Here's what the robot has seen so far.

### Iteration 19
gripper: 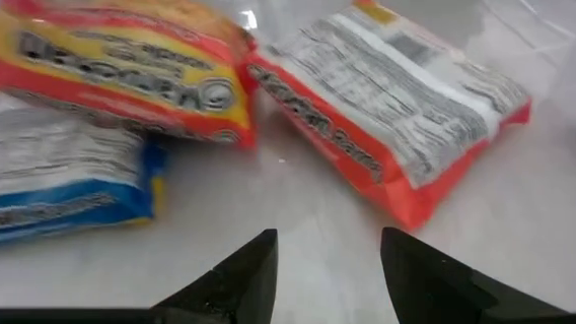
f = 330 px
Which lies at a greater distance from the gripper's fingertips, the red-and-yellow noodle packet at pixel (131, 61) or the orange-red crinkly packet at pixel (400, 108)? red-and-yellow noodle packet

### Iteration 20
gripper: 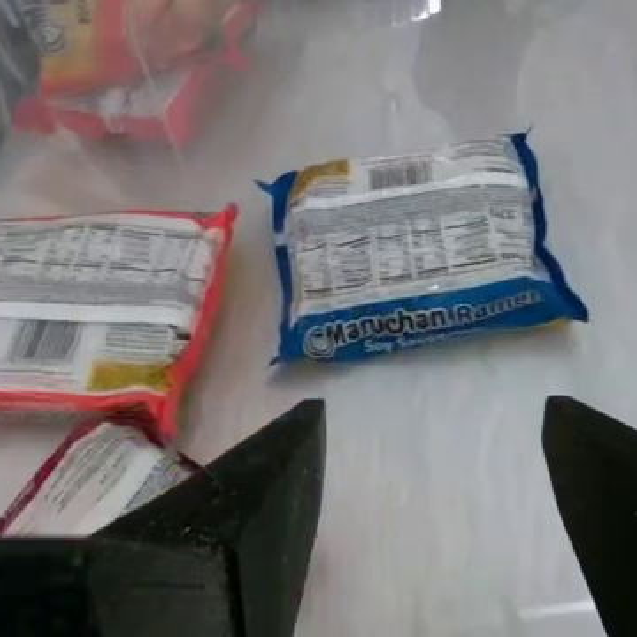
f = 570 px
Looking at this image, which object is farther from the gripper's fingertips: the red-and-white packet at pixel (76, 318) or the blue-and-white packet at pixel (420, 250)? red-and-white packet
